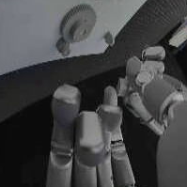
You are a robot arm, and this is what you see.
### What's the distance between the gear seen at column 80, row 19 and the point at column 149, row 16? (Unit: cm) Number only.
24.4

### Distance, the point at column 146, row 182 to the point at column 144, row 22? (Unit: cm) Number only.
72.9

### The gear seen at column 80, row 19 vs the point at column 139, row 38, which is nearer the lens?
gear seen at column 80, row 19

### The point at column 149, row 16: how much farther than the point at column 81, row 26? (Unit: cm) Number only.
13.6

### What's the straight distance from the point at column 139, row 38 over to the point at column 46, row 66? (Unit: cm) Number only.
33.6

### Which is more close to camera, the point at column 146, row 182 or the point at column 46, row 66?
point at column 46, row 66

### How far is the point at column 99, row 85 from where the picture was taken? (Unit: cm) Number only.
88.9

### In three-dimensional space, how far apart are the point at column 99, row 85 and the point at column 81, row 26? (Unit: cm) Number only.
70.4

